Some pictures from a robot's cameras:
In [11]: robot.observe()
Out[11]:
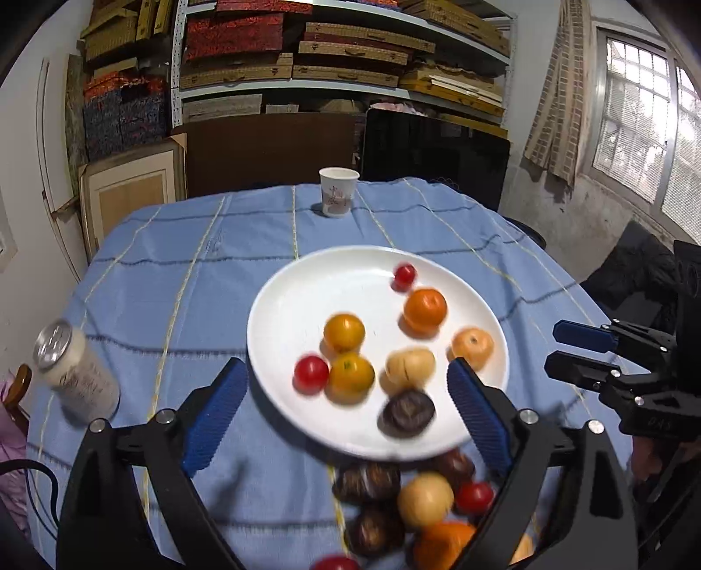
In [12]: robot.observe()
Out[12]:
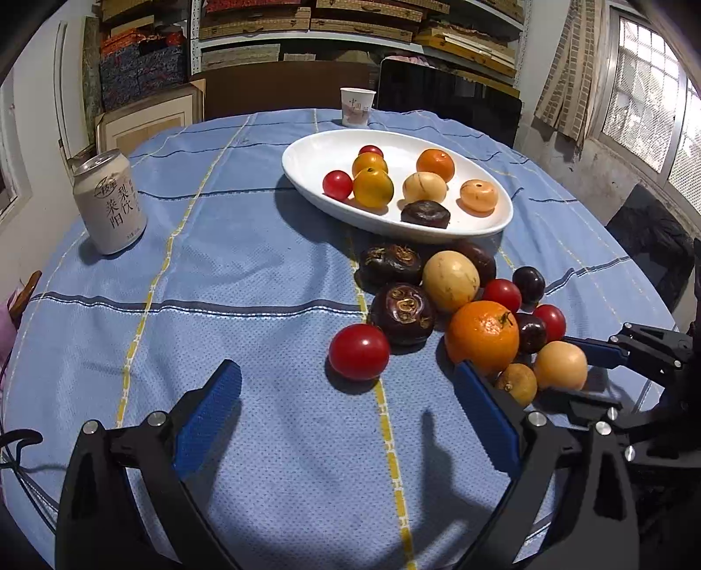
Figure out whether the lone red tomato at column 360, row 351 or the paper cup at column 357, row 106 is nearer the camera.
the lone red tomato

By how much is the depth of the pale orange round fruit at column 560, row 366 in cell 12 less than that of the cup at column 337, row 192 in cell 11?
33.9 centimetres

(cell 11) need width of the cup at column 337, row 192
6.0 centimetres

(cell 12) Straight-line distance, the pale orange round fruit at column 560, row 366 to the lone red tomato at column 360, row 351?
12.2 centimetres

